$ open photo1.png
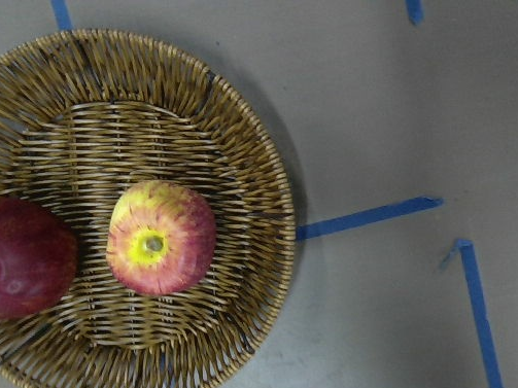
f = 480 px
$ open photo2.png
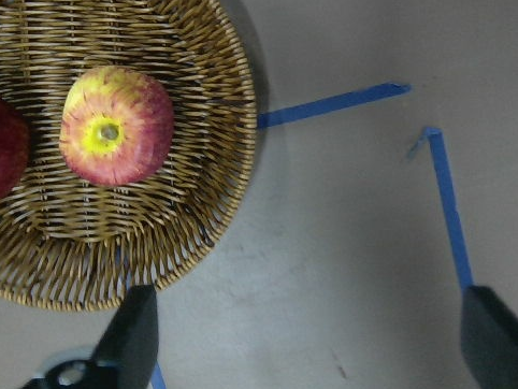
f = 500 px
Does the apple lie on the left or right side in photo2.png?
left
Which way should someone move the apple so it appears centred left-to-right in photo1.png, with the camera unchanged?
right
